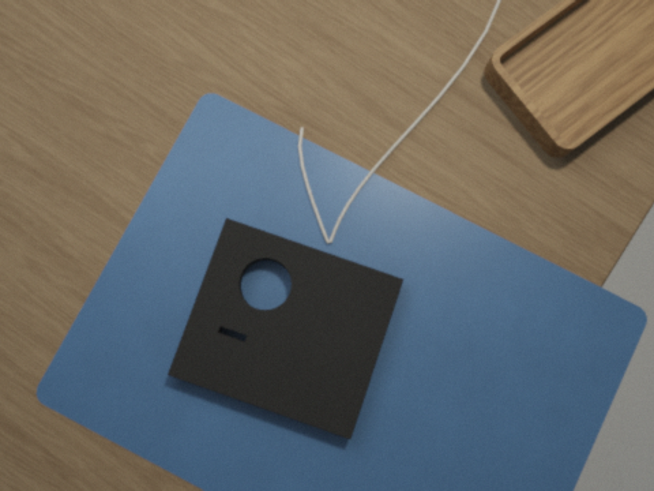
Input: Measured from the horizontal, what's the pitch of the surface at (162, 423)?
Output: 0 deg
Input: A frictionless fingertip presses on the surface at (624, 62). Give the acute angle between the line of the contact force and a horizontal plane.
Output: 90 deg
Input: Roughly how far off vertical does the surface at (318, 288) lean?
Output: 90 deg
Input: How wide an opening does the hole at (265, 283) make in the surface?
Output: 43 mm
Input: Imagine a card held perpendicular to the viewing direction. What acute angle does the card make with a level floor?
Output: 8 deg
